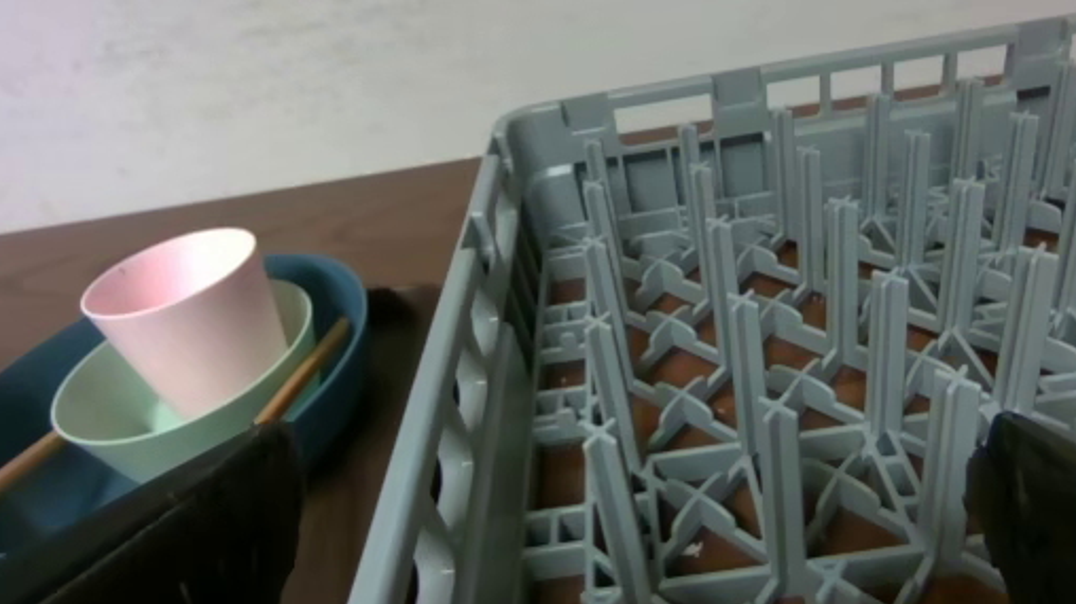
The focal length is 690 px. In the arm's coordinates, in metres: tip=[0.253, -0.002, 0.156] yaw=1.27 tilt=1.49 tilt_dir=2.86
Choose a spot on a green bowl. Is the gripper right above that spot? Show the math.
Green bowl: pixel (113, 418)
Where the gripper would land: below the picture
Gap right in the picture ~ -0.286 m
Gap up in the picture ~ 0.180 m
Picture right, in the arm's axes = (cos(yaw), sin(yaw)) = (cos(1.27), sin(1.27)) = (0.296, 0.955)
Picture up, in the arm's axes = (-sin(yaw), cos(yaw)) = (-0.955, 0.296)
Move = gap right * picture right + gap up * picture up = -0.286 * (0.296, 0.955) + 0.180 * (-0.955, 0.296) = (-0.257, -0.220) m
Target = tip + move = (0.253, -0.002) + (-0.257, -0.220) = (-0.004, -0.222) m
Distance to move = sqrt((-0.257)**2 + (-0.220)**2) = 0.338 m
Lined up (within 0.02 m)? 0.338 >= 0.02, so no
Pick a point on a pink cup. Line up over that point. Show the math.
Pink cup: pixel (178, 304)
Where the gripper would land: below the picture
Gap right in the picture ~ -0.216 m
Gap up in the picture ~ 0.179 m
Picture right, in the arm's axes = (cos(yaw), sin(yaw)) = (cos(1.27), sin(1.27)) = (0.296, 0.955)
Picture up, in the arm's axes = (-sin(yaw), cos(yaw)) = (-0.955, 0.296)
Move = gap right * picture right + gap up * picture up = -0.216 * (0.296, 0.955) + 0.179 * (-0.955, 0.296) = (-0.235, -0.153) m
Target = tip + move = (0.253, -0.002) + (-0.235, -0.153) = (0.018, -0.155) m
Distance to move = sqrt((-0.235)**2 + (-0.153)**2) = 0.280 m
Lined up to begin with (within 0.02 m)? 0.280 >= 0.02, so no
